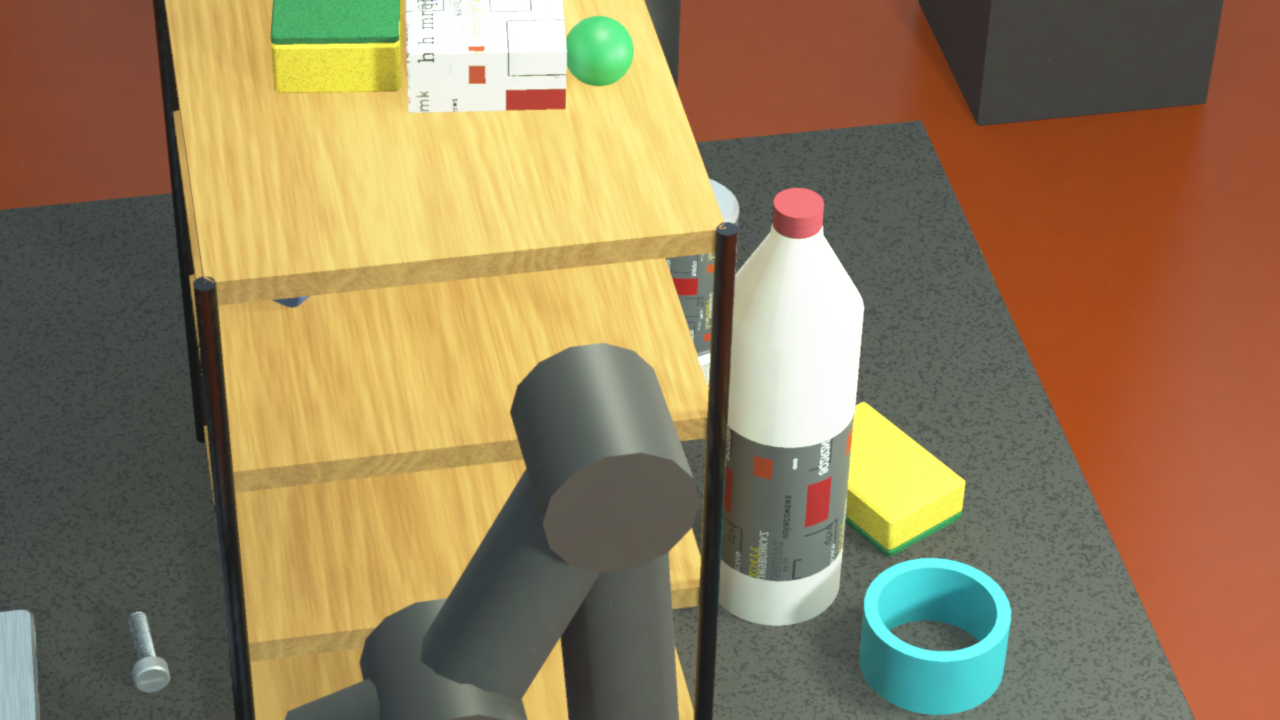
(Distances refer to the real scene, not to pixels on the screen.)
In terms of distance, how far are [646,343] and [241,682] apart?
0.306 meters

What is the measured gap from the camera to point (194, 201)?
1602 millimetres

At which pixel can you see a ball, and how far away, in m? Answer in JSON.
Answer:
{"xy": [599, 51], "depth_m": 1.665}

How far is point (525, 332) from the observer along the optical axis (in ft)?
5.680

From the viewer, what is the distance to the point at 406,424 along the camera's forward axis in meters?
1.667

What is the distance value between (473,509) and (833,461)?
0.762ft

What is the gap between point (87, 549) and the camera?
1.989 meters

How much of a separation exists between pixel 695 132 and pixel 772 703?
1.696 m

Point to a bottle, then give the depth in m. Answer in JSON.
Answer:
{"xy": [789, 420], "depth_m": 1.834}

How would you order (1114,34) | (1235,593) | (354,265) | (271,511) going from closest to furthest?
1. (354,265)
2. (271,511)
3. (1235,593)
4. (1114,34)

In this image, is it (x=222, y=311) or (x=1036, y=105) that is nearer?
(x=222, y=311)

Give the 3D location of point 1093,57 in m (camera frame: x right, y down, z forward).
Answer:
(0.532, -0.355, 3.503)

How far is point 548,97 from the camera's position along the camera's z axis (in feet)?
5.472

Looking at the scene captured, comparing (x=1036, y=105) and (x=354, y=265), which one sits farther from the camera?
(x=1036, y=105)

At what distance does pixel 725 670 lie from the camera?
1.915 m

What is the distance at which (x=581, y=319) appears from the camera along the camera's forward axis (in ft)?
5.713

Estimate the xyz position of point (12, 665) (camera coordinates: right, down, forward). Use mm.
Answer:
(-397, 193, 1889)

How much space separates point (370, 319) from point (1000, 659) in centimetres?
46.5

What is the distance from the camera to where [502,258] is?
62.05 inches
